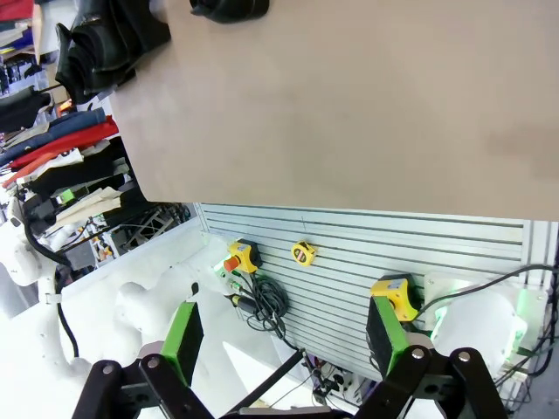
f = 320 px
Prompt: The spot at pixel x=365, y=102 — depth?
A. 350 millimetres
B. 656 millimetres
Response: A

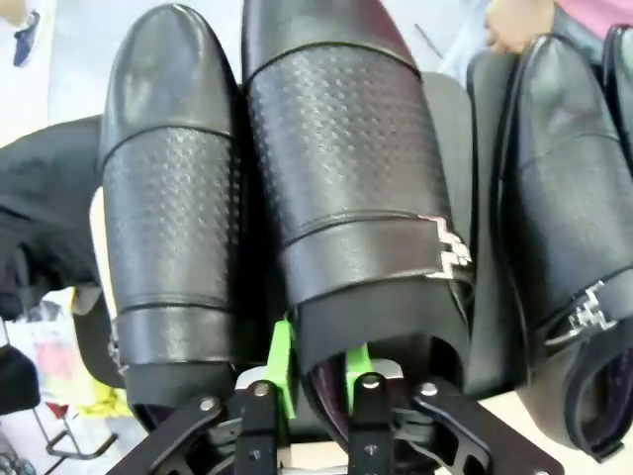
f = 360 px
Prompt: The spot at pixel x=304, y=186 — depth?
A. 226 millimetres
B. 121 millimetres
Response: B

